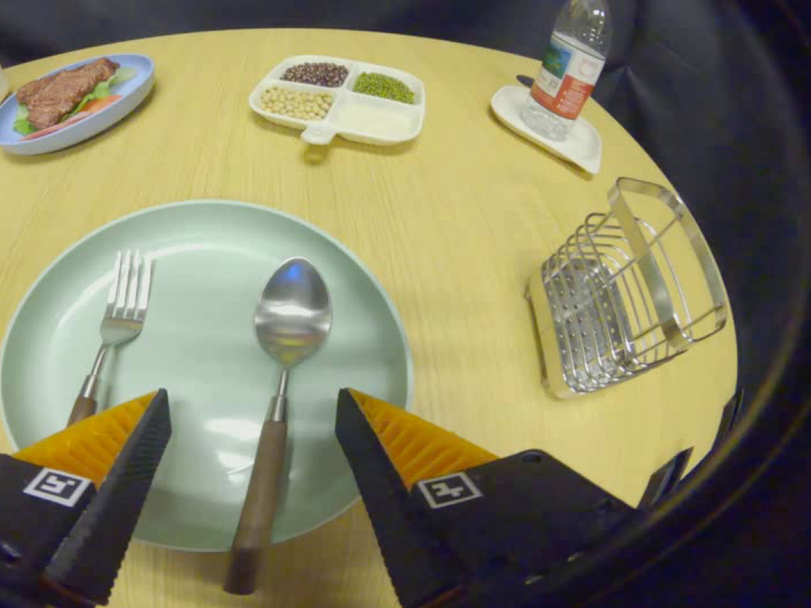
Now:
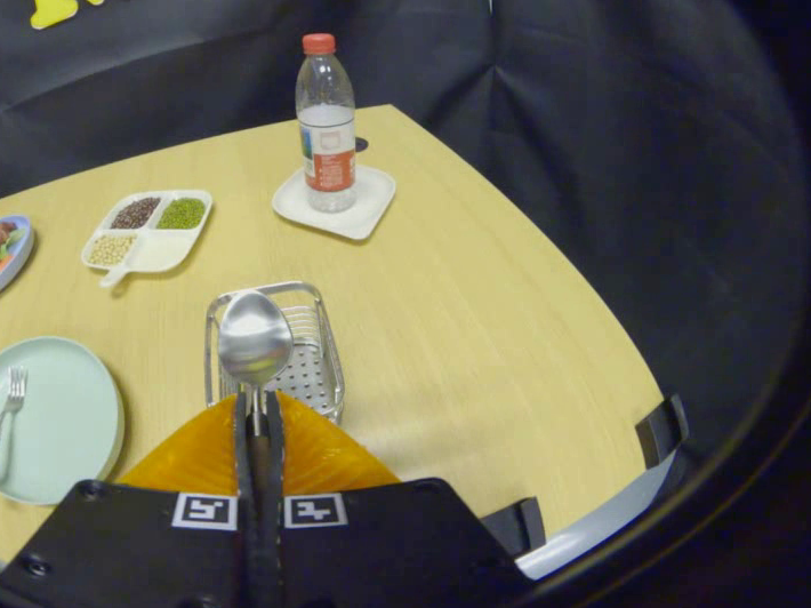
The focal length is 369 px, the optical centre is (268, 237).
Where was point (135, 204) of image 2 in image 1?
[311, 64]
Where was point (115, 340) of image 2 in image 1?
[326, 221]
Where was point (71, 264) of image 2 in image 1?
[220, 115]
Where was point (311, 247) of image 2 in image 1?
[538, 165]
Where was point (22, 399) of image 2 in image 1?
[144, 311]
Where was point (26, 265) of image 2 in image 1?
[140, 109]
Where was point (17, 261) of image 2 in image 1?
[126, 102]
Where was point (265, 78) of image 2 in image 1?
out of view
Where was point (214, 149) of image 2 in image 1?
[384, 43]
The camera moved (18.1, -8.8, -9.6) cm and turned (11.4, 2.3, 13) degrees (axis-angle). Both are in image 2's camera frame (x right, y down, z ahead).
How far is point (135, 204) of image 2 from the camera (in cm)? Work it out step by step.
Match in image 1: (311, 64)
Lens distortion: too large to triangulate
Depth by eye ≈ 49.5 cm
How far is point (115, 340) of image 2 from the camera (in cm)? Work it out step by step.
Match in image 1: (326, 221)
Lens distortion: too large to triangulate
Depth by eye ≈ 32.8 cm
